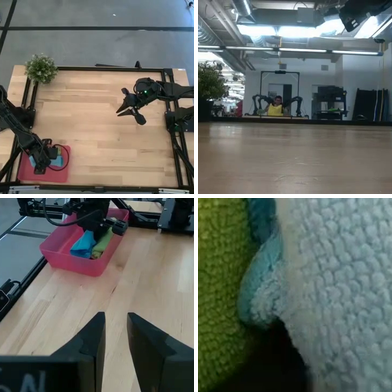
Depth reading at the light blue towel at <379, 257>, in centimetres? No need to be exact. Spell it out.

six centimetres

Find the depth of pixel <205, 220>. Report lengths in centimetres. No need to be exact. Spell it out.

eight centimetres

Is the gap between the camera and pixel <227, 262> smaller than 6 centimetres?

no

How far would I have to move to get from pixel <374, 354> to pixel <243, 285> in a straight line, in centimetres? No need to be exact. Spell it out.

three centimetres

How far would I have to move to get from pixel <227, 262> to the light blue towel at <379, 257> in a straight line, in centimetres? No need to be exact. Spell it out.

four centimetres

